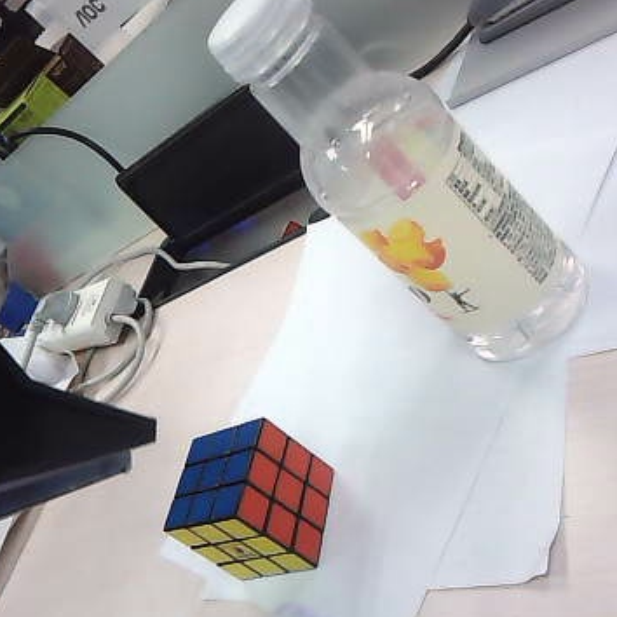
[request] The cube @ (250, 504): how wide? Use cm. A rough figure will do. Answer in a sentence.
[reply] Width-wise, the cube @ (250, 504) comes in at 8 cm.
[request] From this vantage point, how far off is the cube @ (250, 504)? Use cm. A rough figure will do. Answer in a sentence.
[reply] Measured from the camera, the cube @ (250, 504) is 38 cm away.
